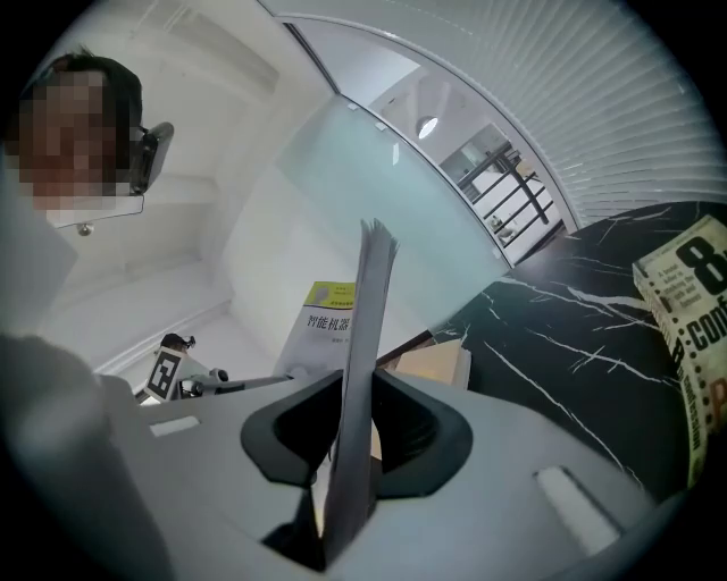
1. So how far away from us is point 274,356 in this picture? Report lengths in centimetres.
Maybe 228.1 cm.
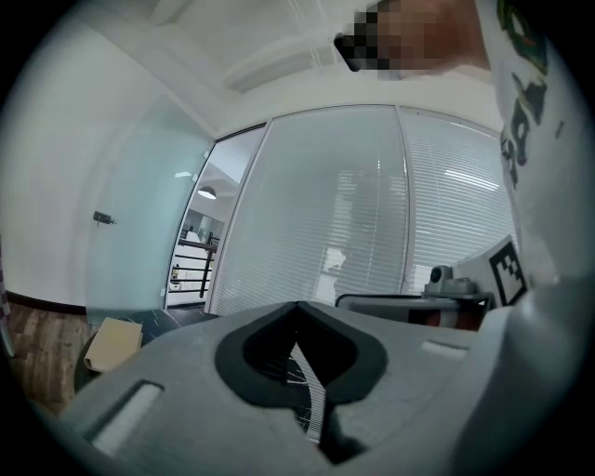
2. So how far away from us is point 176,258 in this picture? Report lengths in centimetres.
Maybe 161.4 cm.
